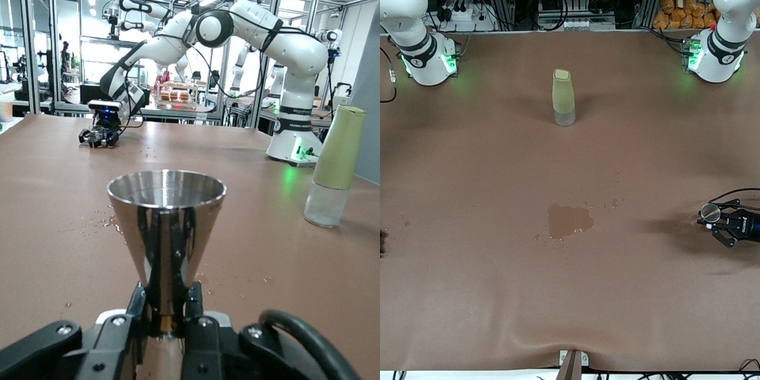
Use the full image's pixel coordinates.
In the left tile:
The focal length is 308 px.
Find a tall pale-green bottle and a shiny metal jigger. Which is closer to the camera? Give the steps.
Tall pale-green bottle: pixel (336, 166), depth ≈ 57.3 cm
Shiny metal jigger: pixel (166, 229), depth ≈ 11.1 cm
Depths: 11.1 < 57.3
Answer: shiny metal jigger
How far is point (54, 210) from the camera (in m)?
0.573
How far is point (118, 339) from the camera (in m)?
0.106
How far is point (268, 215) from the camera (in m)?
0.645
